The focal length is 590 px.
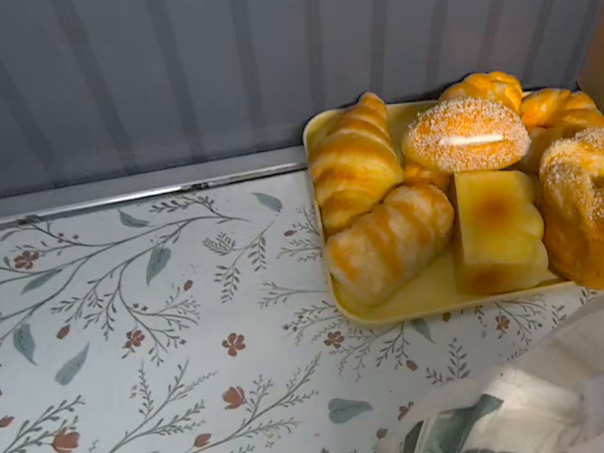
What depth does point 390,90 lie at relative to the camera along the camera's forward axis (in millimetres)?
582

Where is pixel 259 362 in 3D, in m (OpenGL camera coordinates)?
(-0.027, -0.097, -0.471)

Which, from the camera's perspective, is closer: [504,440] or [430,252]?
[504,440]

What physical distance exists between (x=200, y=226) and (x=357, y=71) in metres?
0.190

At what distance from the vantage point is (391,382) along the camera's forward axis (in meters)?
0.451

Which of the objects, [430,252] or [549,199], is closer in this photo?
[549,199]

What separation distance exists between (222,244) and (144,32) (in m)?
0.162

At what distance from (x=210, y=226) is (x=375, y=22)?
21.7 cm

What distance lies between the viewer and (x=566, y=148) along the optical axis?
0.457 metres

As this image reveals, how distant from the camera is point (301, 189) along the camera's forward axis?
1.826 feet

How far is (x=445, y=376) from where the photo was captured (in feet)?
1.471

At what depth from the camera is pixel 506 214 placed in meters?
0.462

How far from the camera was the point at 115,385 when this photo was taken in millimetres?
473

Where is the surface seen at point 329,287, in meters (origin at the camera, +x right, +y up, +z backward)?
(0.026, -0.046, -0.487)

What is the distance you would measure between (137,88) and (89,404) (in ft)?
0.757

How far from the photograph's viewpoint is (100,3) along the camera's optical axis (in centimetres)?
47.3

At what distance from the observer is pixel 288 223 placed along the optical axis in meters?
0.537

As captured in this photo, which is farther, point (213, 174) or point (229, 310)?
point (213, 174)

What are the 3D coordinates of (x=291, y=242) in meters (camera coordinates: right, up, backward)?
(-0.004, -0.013, -0.527)

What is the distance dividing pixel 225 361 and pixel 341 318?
90mm

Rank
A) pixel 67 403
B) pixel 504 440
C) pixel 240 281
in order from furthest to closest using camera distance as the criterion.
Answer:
pixel 240 281
pixel 67 403
pixel 504 440

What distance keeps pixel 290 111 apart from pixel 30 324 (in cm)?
25.9

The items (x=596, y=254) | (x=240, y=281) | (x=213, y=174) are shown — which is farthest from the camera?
(x=213, y=174)
